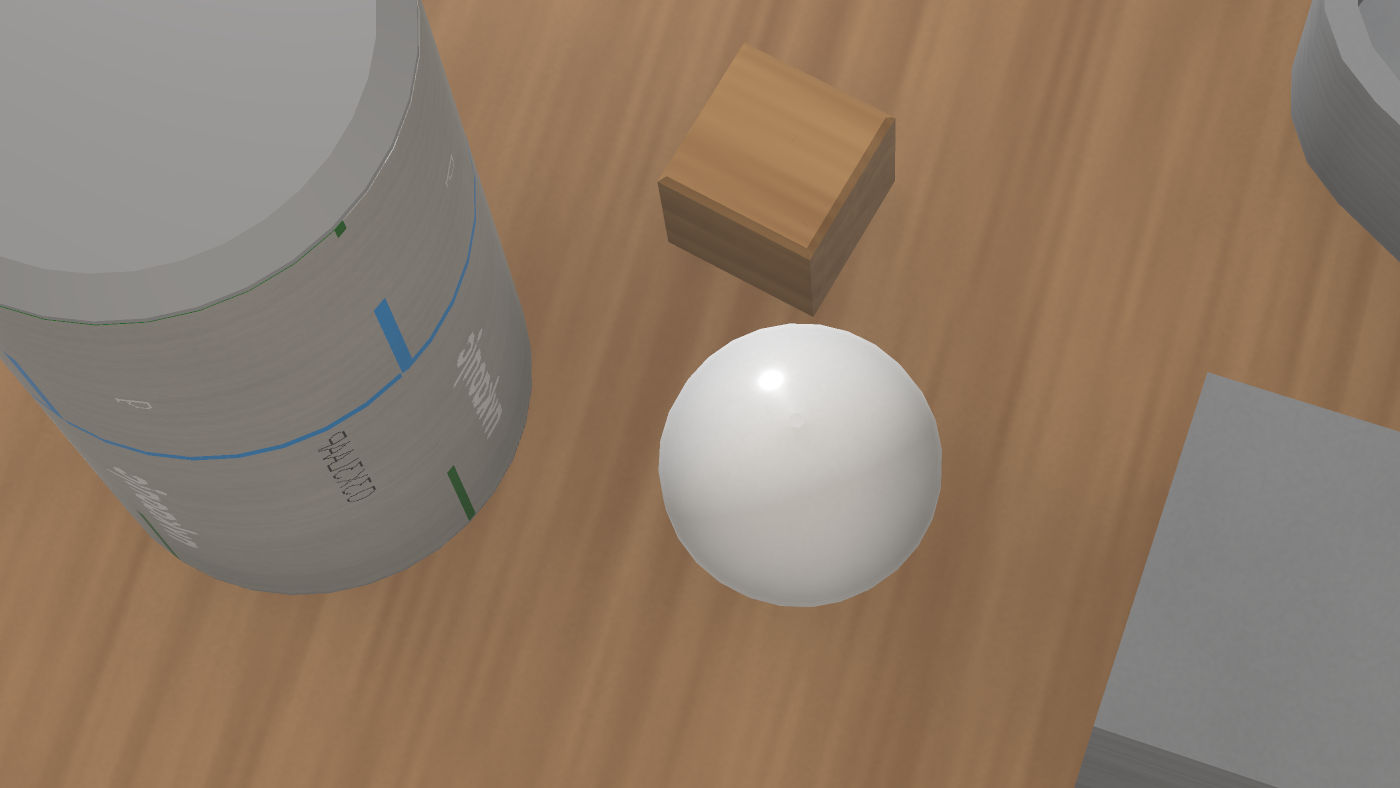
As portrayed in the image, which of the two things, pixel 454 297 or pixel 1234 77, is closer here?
pixel 454 297

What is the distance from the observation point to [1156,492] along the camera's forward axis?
43.0 cm

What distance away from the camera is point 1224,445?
0.380 m

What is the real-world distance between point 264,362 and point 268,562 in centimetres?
7.6

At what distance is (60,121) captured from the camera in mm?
324

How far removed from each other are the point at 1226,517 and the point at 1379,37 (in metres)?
0.106

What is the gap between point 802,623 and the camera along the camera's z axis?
16.79 inches

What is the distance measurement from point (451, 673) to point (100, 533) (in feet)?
0.189

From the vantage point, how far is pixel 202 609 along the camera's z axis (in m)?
0.433

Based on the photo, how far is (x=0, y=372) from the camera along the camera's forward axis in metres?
0.447

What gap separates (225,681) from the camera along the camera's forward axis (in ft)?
1.407

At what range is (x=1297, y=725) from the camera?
14.46 inches

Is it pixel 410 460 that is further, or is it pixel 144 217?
pixel 410 460

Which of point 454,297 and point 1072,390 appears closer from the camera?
point 454,297

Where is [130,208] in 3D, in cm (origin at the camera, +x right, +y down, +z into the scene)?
(-6.2, -2.0, 32.0)

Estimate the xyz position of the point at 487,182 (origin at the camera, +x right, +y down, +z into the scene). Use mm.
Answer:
(-33, -33, 452)

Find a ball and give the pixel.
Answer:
[800,465]
